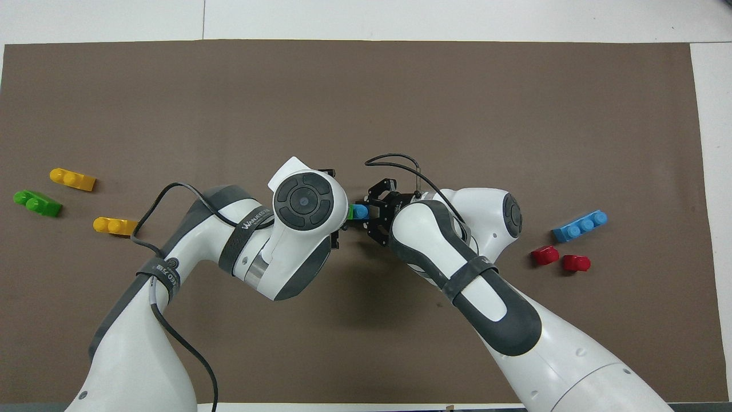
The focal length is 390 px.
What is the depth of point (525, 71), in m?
0.890
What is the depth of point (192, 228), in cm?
47.0
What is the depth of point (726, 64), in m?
0.894
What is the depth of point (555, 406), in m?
0.378
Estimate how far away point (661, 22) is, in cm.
91.3
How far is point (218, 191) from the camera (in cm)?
49.3
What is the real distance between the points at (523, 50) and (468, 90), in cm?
15.9
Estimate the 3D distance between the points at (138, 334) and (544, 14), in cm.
100.8
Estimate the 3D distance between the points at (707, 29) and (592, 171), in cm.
44.4
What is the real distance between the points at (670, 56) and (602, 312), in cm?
59.9
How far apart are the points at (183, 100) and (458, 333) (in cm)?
79.3
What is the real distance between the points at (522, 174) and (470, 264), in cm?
48.7
